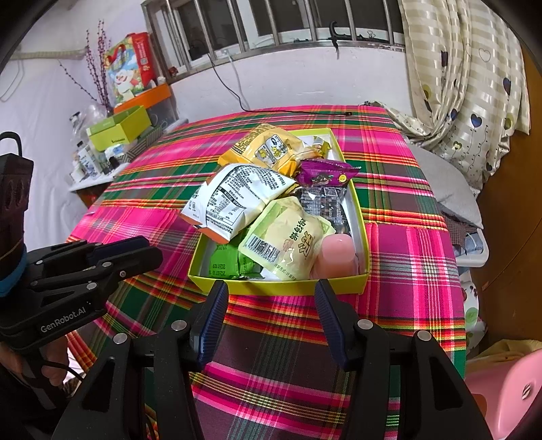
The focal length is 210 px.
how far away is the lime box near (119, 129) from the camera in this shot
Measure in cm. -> About 53.4 centimetres
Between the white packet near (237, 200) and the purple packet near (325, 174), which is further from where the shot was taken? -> The purple packet
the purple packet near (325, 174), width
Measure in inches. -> About 1.2 inches
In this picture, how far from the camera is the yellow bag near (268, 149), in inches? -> About 8.9 inches
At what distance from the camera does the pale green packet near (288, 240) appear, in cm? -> About 17.0 centimetres
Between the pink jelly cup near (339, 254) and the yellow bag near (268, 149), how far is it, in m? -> About 0.147 metres
